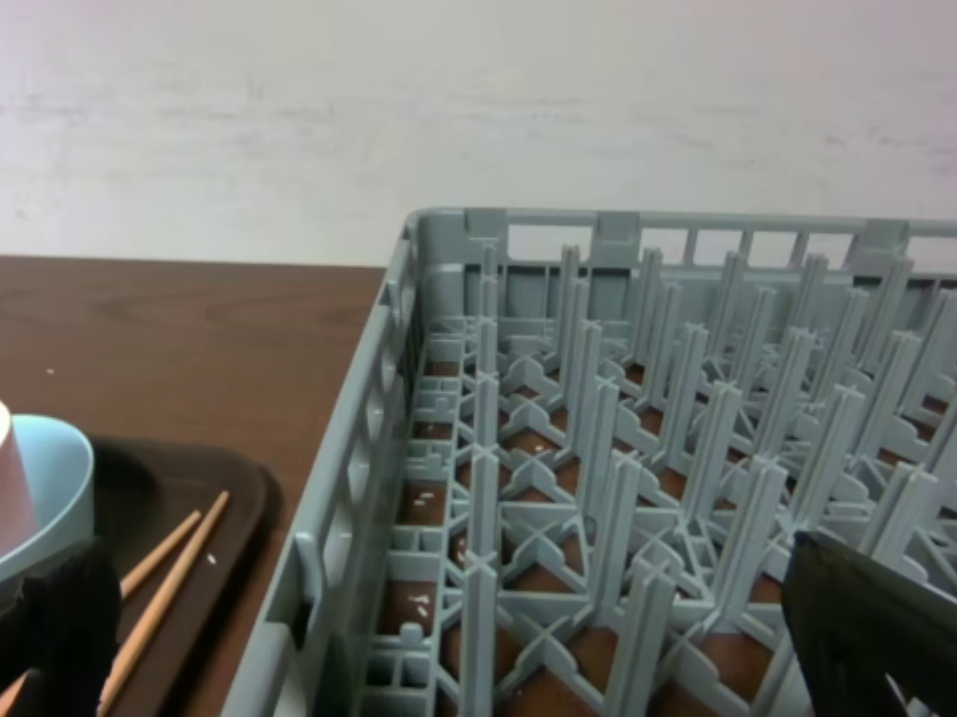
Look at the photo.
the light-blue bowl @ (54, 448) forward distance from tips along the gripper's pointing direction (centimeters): 19.7
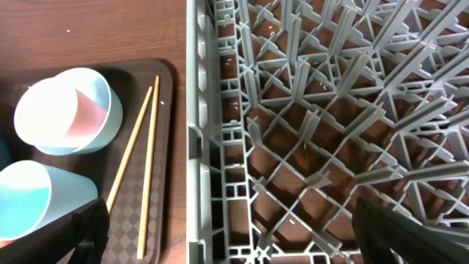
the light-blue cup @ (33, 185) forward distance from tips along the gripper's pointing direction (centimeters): 15.1
